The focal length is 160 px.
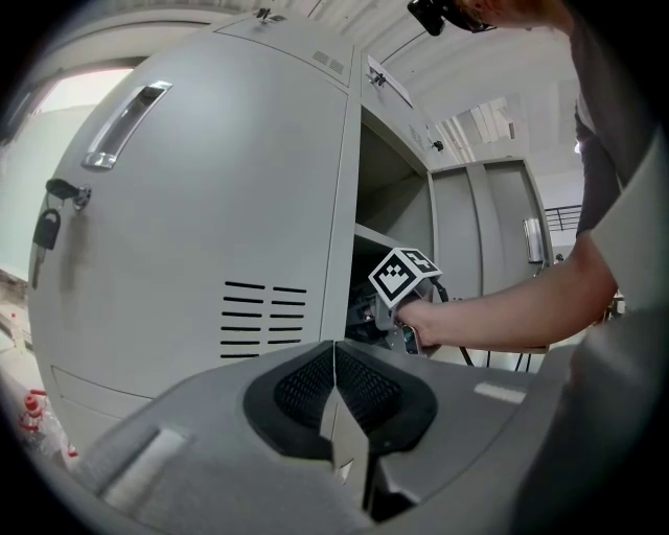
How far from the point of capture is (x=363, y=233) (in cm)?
26.2

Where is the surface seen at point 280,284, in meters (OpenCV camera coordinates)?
(-0.043, 0.015, 0.124)

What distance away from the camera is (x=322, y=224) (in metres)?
0.15

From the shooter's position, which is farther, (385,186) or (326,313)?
(385,186)

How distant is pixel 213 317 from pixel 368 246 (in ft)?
0.94

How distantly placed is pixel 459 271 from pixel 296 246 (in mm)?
336

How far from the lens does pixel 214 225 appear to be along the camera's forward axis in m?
0.10

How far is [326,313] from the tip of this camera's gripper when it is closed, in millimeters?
41

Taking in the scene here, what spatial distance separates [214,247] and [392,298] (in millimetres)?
209

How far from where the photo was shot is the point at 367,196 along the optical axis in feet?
1.80

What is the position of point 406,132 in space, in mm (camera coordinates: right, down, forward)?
(176, -326, 295)

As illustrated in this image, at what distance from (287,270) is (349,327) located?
212 mm

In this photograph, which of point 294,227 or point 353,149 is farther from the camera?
point 353,149

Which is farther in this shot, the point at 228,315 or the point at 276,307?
the point at 276,307

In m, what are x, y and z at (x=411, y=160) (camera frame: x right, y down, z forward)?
(0.186, -0.255, 0.316)

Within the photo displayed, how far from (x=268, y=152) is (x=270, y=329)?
6.13 inches

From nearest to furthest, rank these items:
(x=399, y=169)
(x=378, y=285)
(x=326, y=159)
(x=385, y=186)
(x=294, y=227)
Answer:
1. (x=294, y=227)
2. (x=326, y=159)
3. (x=378, y=285)
4. (x=399, y=169)
5. (x=385, y=186)

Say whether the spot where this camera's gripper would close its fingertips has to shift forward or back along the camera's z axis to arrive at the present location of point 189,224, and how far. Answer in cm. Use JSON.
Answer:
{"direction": "back", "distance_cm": 2.4}

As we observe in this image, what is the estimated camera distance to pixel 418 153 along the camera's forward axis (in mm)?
318

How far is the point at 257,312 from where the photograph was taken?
4.42 inches

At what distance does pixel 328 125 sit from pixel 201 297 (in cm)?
22.8

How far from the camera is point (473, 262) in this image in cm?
26.4

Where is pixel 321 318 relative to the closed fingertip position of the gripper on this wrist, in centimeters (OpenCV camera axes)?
(-2.0, -0.4, 3.4)

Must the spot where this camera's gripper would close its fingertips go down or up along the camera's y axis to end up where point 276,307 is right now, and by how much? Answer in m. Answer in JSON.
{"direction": "up", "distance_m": 0.019}

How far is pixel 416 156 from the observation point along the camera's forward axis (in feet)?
1.00

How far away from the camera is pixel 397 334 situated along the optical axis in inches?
8.44

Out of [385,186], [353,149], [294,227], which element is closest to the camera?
[294,227]
